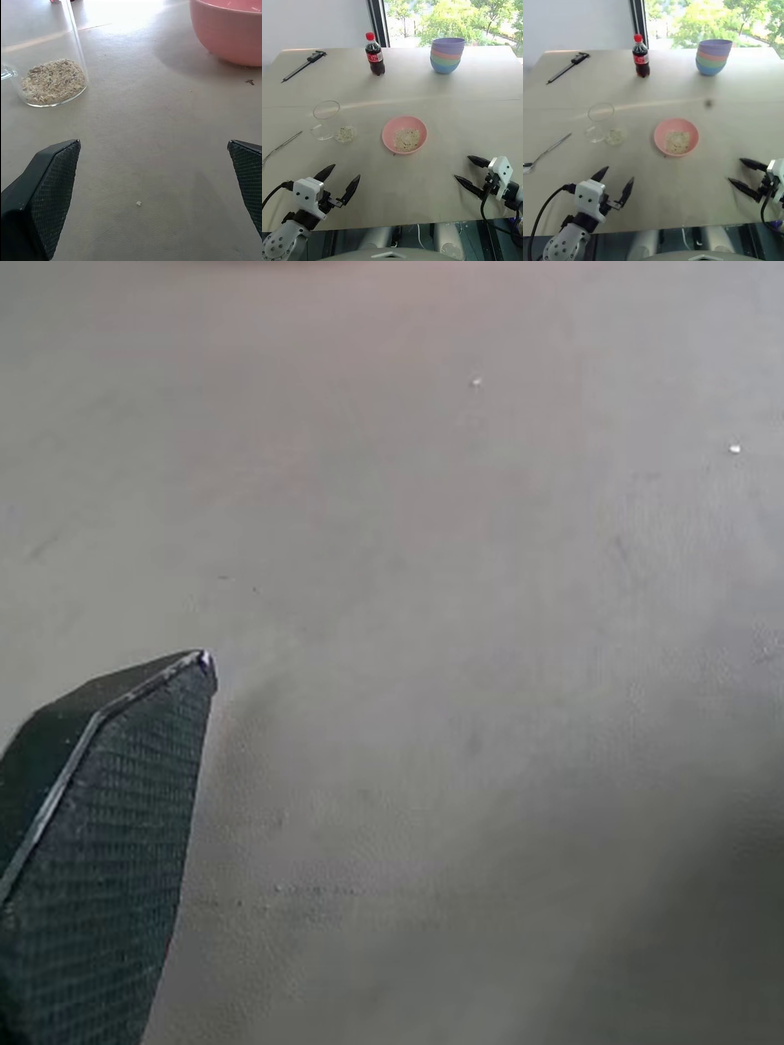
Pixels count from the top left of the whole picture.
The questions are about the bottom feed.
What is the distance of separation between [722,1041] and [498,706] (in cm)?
4.6

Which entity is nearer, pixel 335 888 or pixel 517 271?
pixel 335 888

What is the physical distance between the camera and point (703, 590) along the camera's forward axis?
0.119 meters

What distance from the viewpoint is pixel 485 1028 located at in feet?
0.292

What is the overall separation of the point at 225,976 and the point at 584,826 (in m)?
0.043

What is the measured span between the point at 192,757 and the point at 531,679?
0.045 m

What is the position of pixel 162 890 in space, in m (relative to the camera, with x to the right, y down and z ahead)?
(-0.021, 0.022, 0.083)

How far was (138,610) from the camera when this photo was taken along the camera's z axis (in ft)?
0.433

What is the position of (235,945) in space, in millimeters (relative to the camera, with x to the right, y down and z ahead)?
(-17, 32, 99)

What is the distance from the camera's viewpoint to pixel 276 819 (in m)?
0.107

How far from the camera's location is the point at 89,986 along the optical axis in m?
0.068

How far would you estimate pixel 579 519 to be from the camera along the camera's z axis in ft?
0.429

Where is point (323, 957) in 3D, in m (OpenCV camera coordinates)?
(-0.007, 0.033, 0.097)

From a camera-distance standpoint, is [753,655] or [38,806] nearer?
[38,806]

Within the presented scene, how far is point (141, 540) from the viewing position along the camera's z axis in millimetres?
142

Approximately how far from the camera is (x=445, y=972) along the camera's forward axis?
3.68 inches

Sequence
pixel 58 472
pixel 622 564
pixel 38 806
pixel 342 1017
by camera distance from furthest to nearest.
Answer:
pixel 58 472
pixel 622 564
pixel 342 1017
pixel 38 806

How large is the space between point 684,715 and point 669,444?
0.053 meters

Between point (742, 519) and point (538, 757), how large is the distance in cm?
5.1

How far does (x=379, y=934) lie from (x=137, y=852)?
3.1 cm

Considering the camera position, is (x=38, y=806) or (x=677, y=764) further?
(x=677, y=764)

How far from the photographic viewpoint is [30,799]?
0.219ft

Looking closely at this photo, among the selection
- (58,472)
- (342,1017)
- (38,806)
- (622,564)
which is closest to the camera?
(38,806)
